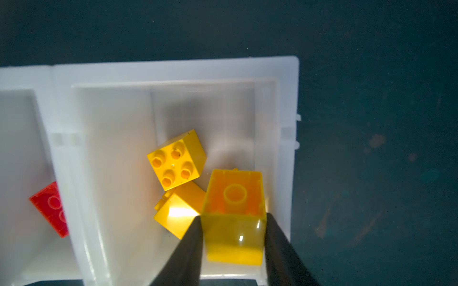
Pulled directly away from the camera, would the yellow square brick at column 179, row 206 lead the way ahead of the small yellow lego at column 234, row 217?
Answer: yes
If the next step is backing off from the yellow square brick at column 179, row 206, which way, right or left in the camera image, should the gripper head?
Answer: right
